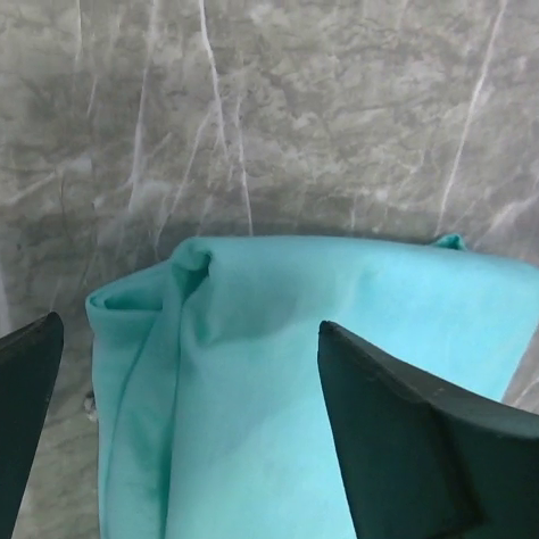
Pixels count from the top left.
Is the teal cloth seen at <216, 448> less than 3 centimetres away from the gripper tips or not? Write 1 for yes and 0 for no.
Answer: 0
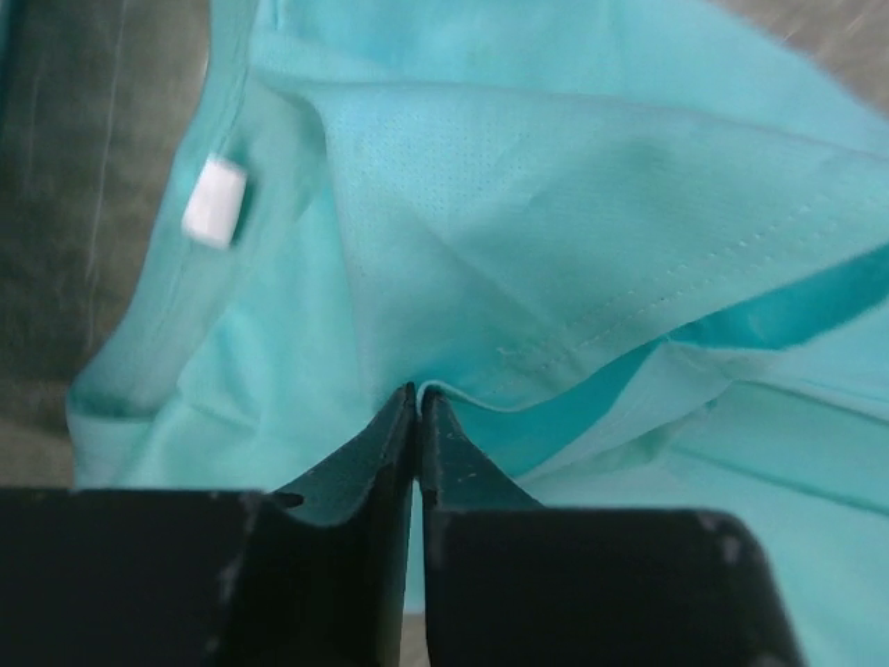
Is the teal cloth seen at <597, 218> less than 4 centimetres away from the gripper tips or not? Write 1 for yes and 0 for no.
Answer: 0
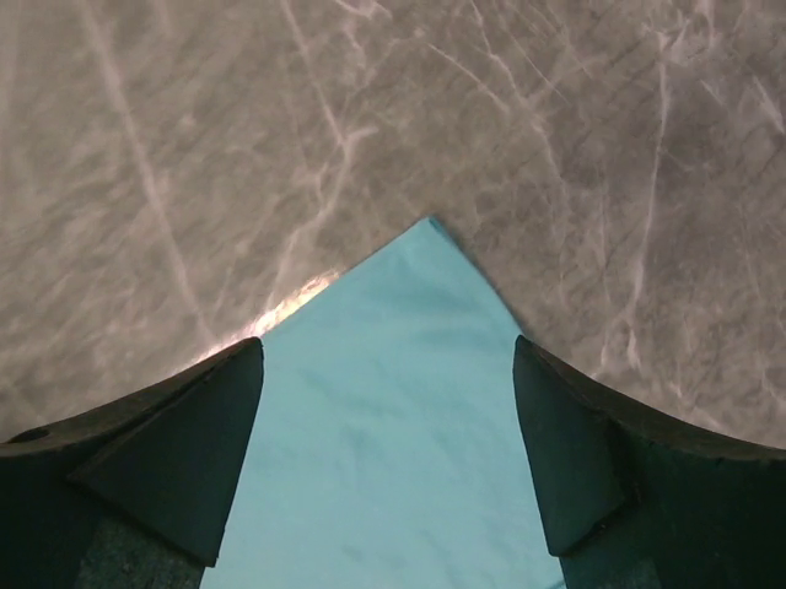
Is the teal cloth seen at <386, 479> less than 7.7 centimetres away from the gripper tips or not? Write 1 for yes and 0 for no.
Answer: 0
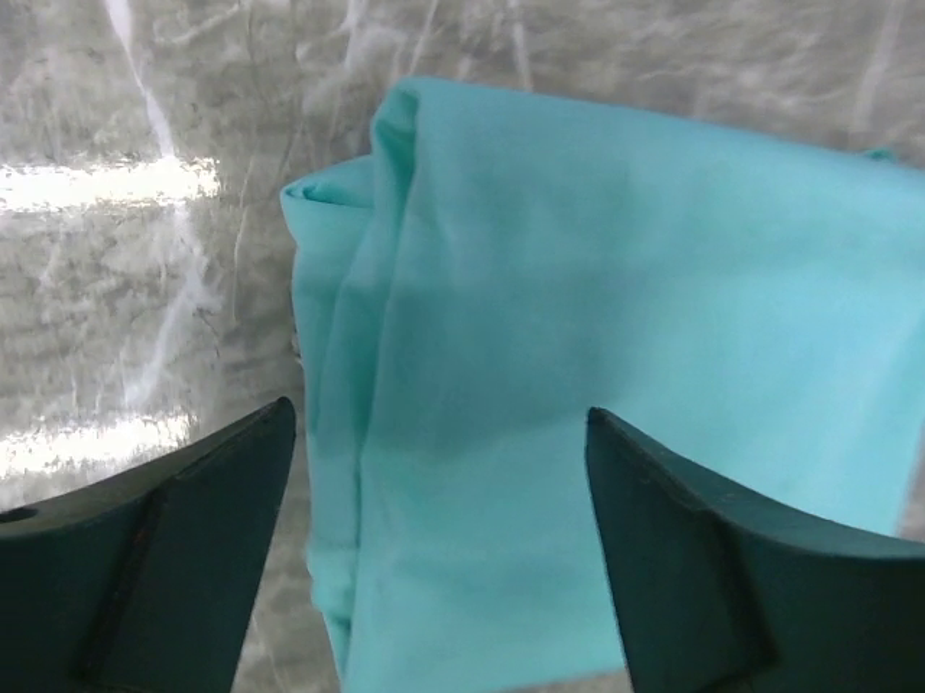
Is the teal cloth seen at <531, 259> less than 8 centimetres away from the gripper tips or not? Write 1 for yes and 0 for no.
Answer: 1
